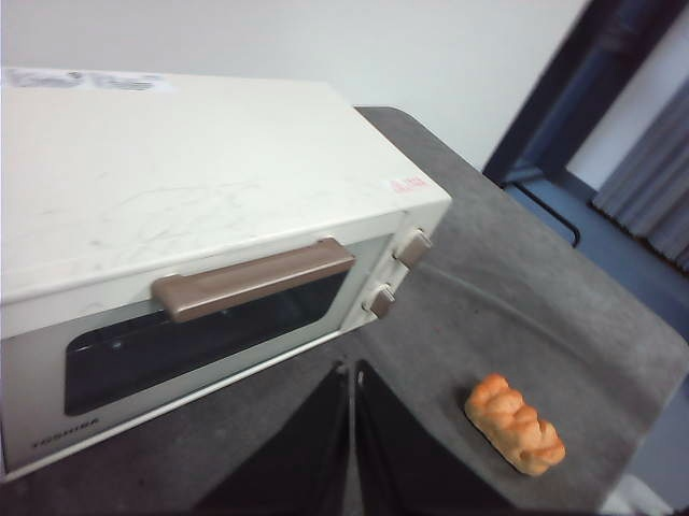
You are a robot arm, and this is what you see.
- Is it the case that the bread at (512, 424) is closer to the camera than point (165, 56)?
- yes
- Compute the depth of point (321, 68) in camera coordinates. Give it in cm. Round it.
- 95 cm.
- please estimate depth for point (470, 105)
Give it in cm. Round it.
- Roughly 142 cm from the viewpoint.
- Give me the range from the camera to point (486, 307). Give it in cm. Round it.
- It's roughly 71 cm from the lens.
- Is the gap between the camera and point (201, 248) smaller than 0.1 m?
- no
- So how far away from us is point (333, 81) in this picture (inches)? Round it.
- Close to 39 in.
